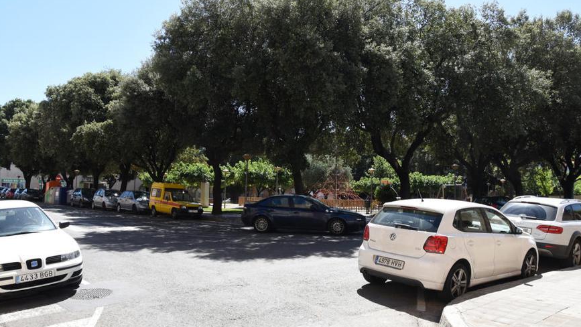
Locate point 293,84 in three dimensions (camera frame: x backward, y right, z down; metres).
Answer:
(-17.03, 0.13, -3.05)

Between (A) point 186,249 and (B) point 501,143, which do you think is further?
(B) point 501,143

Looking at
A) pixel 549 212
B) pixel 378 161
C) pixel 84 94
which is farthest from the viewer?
pixel 378 161

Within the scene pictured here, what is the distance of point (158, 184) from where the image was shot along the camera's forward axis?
2626cm

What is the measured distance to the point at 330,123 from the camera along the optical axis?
2257 centimetres

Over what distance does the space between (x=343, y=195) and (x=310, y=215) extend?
30301mm

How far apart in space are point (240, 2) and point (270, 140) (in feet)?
21.1

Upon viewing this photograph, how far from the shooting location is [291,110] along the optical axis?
19.2 meters

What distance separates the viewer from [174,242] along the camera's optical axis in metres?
13.8

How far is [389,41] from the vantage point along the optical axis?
19.4 m

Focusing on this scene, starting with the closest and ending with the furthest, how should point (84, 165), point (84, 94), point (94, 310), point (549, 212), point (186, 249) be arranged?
point (94, 310), point (549, 212), point (186, 249), point (84, 94), point (84, 165)

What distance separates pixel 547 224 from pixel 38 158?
48.9m

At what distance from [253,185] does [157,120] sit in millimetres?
24855

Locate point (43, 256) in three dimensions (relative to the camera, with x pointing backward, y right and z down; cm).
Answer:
(-655, -368, 140)

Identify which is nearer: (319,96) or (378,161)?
(319,96)

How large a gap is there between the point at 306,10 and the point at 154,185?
14731 mm

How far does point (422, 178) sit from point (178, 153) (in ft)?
93.2

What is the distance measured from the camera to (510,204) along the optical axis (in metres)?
10.9

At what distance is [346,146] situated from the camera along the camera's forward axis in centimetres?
2680

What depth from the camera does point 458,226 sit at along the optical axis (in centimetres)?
702

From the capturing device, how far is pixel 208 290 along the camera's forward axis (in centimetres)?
733

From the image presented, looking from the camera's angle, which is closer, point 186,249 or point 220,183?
point 186,249

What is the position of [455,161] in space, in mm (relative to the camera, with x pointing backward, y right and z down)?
(-34729, 13037, -185)
